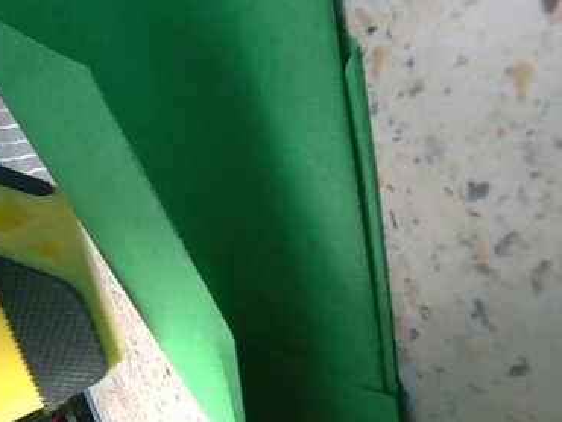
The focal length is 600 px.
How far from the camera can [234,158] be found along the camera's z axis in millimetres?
78

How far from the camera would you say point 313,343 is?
0.077 metres

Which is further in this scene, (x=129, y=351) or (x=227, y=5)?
(x=129, y=351)

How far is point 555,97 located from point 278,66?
3.2 cm

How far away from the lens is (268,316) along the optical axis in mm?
82

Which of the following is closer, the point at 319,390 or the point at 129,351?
the point at 319,390

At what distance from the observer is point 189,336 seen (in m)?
0.088

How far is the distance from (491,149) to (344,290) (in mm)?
25

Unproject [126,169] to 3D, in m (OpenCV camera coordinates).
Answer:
(-0.020, -0.005, 0.076)

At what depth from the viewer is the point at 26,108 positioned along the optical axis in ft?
0.280

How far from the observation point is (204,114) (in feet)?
0.261

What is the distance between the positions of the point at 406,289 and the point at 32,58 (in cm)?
5.6

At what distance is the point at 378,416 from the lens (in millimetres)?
71

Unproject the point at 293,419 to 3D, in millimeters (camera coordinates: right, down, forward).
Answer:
(2, 30, 84)

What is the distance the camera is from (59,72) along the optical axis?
75 millimetres

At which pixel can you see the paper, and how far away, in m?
(217, 129), 0.079 m
